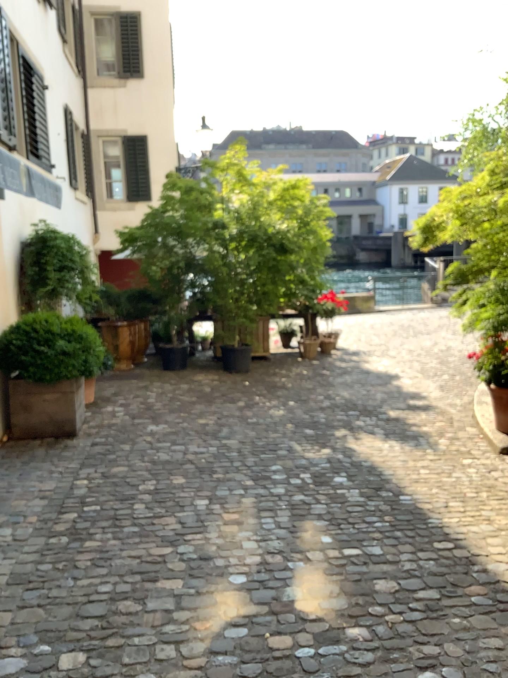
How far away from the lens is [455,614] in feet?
8.13

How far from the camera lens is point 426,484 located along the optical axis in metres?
4.01

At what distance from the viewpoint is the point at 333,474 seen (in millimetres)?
4227

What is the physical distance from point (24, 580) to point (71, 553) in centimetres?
29

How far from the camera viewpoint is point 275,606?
2.53m

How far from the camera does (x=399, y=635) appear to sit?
2.33m

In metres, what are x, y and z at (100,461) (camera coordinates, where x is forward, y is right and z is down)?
(4.50, -1.22, 0.97)

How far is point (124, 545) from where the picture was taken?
3100 millimetres

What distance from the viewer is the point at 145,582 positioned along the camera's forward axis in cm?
273

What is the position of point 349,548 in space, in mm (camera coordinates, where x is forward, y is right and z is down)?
(3074, 506, 1134)

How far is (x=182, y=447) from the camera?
16.0ft

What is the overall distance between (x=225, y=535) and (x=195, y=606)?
0.71 m

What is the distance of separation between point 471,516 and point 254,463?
1.65 m

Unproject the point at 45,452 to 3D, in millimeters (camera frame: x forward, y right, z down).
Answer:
(4695, -1725, 951)

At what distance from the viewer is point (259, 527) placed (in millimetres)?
3340
